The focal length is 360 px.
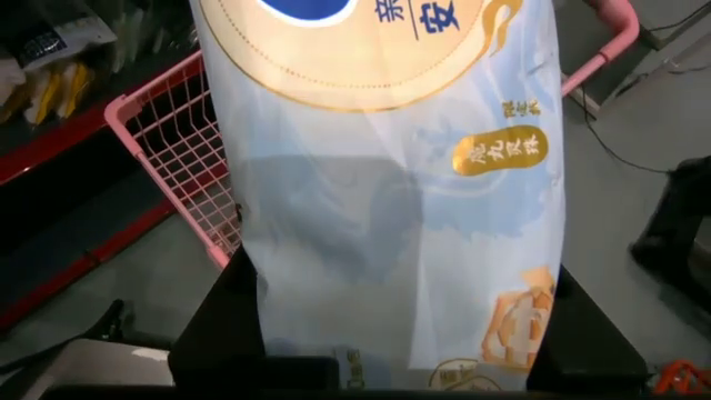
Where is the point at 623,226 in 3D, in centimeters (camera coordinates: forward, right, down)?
(136.0, 103.1, 10.0)

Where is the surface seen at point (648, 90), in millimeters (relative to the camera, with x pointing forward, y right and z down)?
(1577, 1304, -476)

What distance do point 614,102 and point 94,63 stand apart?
1781 millimetres

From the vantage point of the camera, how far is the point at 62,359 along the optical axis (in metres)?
0.76

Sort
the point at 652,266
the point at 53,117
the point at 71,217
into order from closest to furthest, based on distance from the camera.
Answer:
the point at 53,117, the point at 71,217, the point at 652,266

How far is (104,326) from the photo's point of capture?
868mm

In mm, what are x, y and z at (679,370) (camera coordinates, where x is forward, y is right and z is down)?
(1200, 1090, 564)

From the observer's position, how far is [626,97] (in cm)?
153.0

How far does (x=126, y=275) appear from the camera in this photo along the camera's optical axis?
1049 mm

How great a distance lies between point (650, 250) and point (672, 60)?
96.5cm

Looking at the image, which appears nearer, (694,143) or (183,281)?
(183,281)

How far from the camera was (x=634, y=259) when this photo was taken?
1.34 metres

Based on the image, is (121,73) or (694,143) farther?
(694,143)

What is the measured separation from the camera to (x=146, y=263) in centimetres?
107.0

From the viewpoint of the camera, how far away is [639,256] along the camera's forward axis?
4.318ft

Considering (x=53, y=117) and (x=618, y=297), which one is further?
(x=618, y=297)

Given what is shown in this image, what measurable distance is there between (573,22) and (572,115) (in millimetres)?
437

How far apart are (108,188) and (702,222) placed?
1.87m

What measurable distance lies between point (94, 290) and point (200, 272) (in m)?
0.28

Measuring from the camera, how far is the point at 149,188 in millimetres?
1035

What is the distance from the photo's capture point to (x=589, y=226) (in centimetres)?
132.9

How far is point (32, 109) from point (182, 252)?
56.0 cm

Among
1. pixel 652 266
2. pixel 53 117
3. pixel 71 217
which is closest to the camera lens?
pixel 53 117
